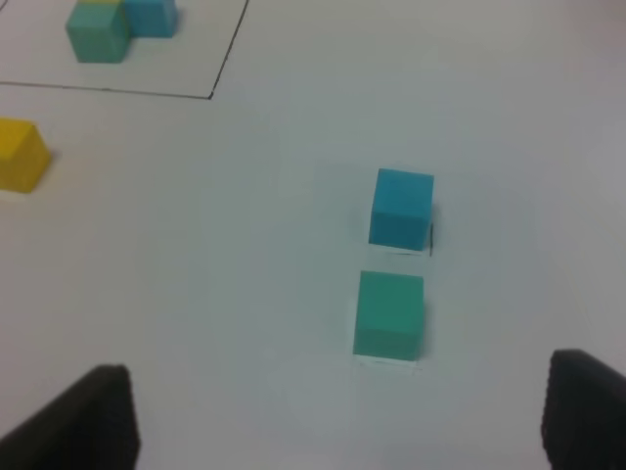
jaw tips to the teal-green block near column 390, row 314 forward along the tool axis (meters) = 0.214
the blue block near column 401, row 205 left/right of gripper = right
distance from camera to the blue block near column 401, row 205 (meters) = 0.413
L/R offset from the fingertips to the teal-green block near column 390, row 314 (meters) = right by 0.050
